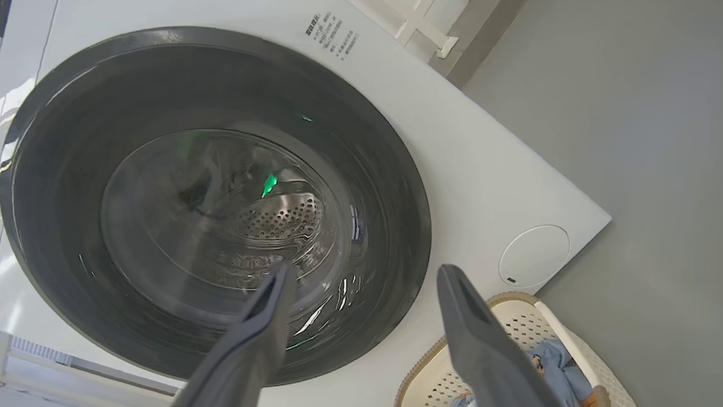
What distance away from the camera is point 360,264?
1.447ft

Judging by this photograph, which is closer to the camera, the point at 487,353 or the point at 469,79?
the point at 487,353

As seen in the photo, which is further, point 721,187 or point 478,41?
point 478,41

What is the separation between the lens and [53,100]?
1.041 feet

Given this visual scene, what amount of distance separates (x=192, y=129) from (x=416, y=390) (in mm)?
460

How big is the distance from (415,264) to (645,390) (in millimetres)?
288

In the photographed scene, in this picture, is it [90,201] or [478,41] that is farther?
[478,41]

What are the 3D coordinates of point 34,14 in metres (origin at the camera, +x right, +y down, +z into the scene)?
(-0.286, -0.166, 0.304)

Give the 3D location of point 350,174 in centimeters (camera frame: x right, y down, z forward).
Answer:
(-1.2, -3.0, 38.2)

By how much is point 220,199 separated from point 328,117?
20.3cm

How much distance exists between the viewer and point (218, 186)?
0.447 m

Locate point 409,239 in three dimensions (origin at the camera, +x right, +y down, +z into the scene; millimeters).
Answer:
(55, 42, 414)

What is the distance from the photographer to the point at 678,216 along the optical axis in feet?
1.488

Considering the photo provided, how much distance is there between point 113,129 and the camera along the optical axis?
0.350 metres

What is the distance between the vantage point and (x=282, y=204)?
0.475 m

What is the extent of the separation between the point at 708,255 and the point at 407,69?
0.402 meters

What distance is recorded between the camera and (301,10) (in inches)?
13.01

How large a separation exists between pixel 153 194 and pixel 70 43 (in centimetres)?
17.2

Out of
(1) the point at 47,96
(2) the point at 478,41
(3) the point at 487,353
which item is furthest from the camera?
(2) the point at 478,41

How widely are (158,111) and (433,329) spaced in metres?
0.459

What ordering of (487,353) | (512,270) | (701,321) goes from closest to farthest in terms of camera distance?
(487,353) → (701,321) → (512,270)

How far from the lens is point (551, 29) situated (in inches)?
35.60

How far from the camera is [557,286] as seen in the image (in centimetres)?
54.4
